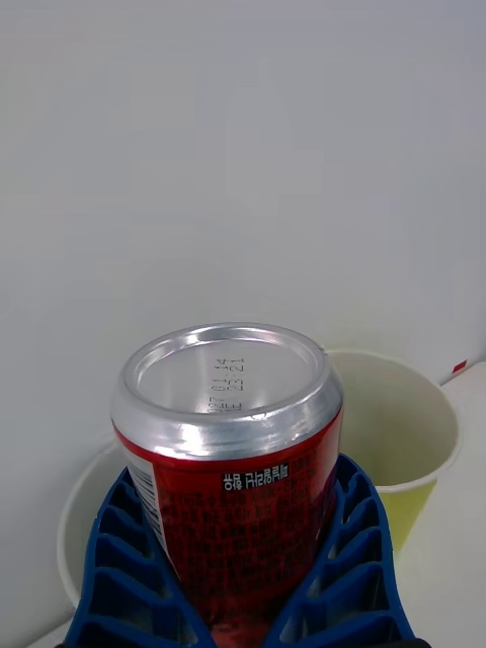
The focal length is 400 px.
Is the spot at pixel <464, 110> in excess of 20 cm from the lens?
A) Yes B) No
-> A) Yes
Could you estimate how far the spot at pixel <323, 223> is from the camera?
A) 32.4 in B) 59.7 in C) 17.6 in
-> C) 17.6 in
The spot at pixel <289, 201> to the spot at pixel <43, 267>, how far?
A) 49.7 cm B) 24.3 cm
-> B) 24.3 cm
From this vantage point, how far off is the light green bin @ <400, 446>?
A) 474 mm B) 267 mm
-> A) 474 mm
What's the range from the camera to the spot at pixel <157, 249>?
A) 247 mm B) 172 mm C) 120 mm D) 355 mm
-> D) 355 mm
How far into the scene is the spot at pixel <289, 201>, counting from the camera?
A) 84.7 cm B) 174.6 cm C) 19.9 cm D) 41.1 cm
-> D) 41.1 cm
